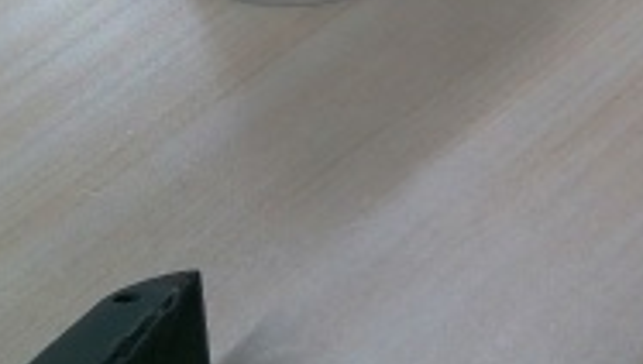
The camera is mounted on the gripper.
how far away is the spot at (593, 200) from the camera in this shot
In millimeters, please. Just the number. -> 117
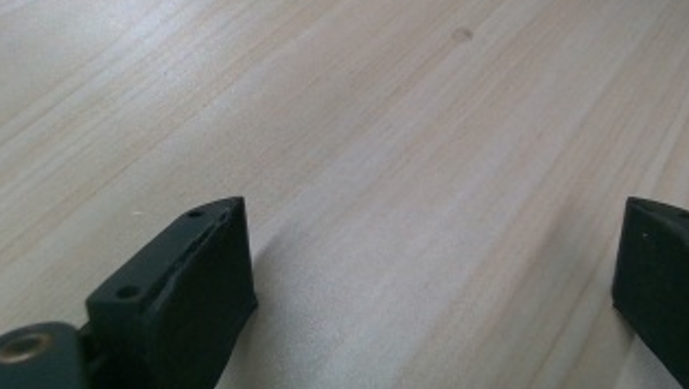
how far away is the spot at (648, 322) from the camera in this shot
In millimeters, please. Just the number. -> 78
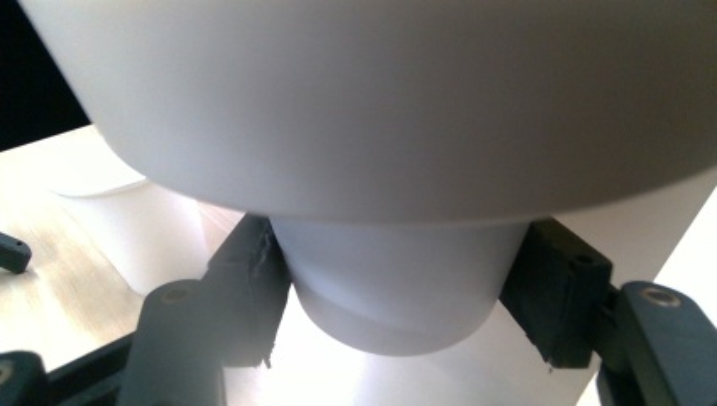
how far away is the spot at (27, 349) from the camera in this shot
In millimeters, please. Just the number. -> 212
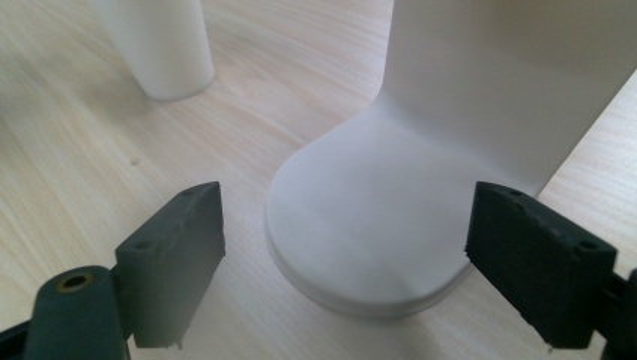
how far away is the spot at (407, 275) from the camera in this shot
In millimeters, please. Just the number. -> 136
